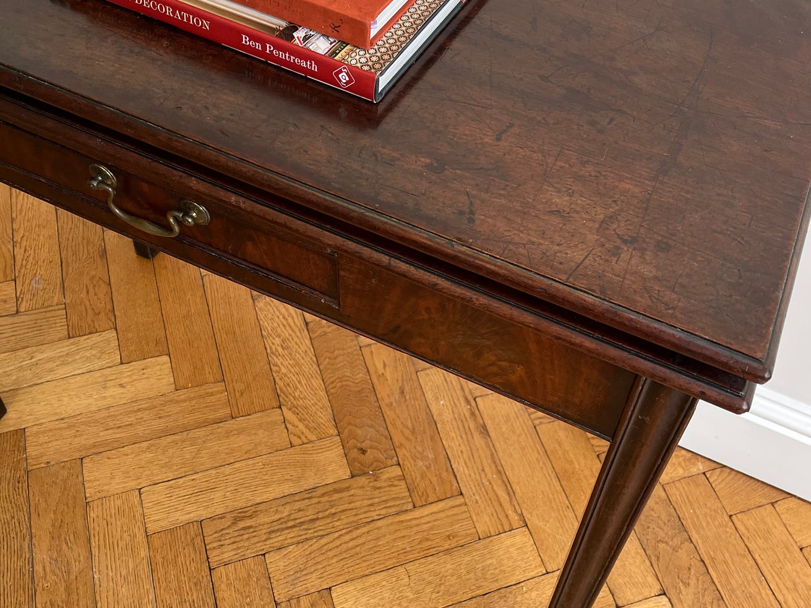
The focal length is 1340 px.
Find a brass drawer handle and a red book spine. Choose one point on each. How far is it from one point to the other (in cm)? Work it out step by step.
Brass drawer handle: pixel (145, 225), depth ≈ 114.1 cm
Red book spine: pixel (219, 31), depth ≈ 108.2 cm
Gap in the image plane ≈ 17.3 cm
Depth gap = 114.1 - 108.2 = 5.9 cm
Total distance = sqrt(gap in the image plane^2 + depth gap^2) = sqrt(17.3^2 + 5.9^2) = 18.3 cm
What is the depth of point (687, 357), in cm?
94.9
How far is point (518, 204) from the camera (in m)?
0.998
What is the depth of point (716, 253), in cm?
98.0
